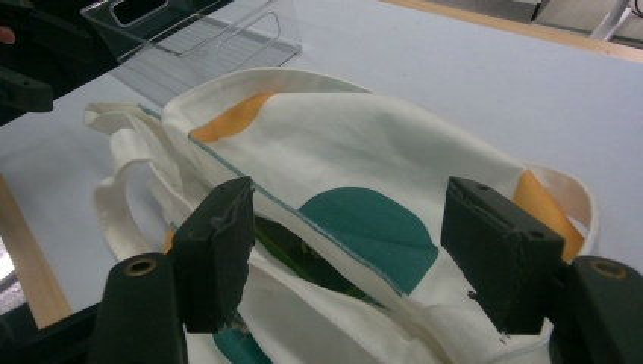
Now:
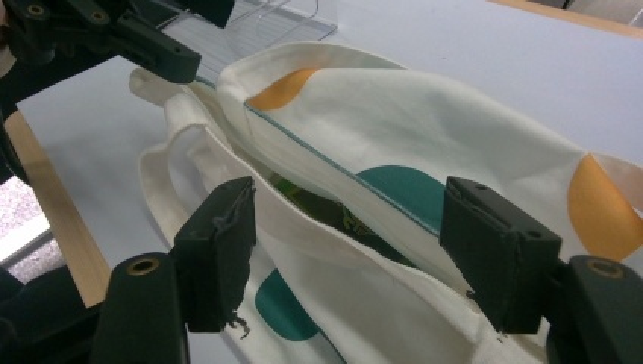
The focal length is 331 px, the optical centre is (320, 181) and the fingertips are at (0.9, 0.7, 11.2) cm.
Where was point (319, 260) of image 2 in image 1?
[270, 290]
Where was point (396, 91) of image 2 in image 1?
[347, 114]
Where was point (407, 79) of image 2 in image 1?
[356, 102]
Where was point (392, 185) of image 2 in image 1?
[347, 207]
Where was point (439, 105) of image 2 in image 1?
[388, 126]
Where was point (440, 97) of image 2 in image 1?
[389, 118]
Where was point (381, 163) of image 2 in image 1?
[337, 184]
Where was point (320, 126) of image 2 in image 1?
[277, 150]
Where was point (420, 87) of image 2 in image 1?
[370, 109]
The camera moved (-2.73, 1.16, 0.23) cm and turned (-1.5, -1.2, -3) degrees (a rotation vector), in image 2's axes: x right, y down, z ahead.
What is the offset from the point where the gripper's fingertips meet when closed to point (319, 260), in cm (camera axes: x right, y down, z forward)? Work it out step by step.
Match in image 1: (270, 290)
Lens distortion: small
With the camera's turn undone = (270, 290) rotated by (1.5, 1.2, 3) degrees = (272, 278)
Shift in x = 272 - 319 = -47 px
Pixels from centre = 272 - 320 = -48 px
Depth = (focal length · move right - pixels from centre · move ahead) / shift = (331 · (-2.73) - (-48) · 0.23) / (-47) = (-903.63 - (-11.04)) / (-47) = -892.59 / (-47) = 19.0 cm
Right of the camera = (x - centre x) · depth / focal length = (319 - 320) · 19.0 / 331 = -0.1 cm
Down from the camera = (y - centre y) · depth / focal length = (260 - 181) · 19.0 / 331 = 4.5 cm
From the fingertips = (right, down, depth) - fingertips = (-0.1, 4.5, 19.0) - (0.9, 0.7, 11.2) = (-1.0, 3.8, 7.8) cm
Between the fingers? no
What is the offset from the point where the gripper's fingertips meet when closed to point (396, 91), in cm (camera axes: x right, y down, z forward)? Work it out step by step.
Match in image 1: (347, 114)
Lens distortion: small
With the camera's turn undone = (347, 114) rotated by (1.5, 1.2, 3) degrees = (358, 106)
Shift in x = 358 - 396 = -38 px
Pixels from centre = 358 - 320 = 38 px
Depth = (focal length · move right - pixels from centre · move ahead) / shift = (331 · (-2.73) - 38 · 0.23) / (-38) = (-903.63 - 8.74) / (-38) = -912.37 / (-38) = 24.0 cm
Right of the camera = (x - centre x) · depth / focal length = (396 - 320) · 24.0 / 331 = 5.5 cm
Down from the camera = (y - centre y) · depth / focal length = (91 - 181) · 24.0 / 331 = -6.5 cm
From the fingertips = (right, down, depth) - fingertips = (5.5, -6.5, 24.0) - (0.9, 0.7, 11.2) = (4.6, -7.2, 12.8) cm
Between the fingers? no
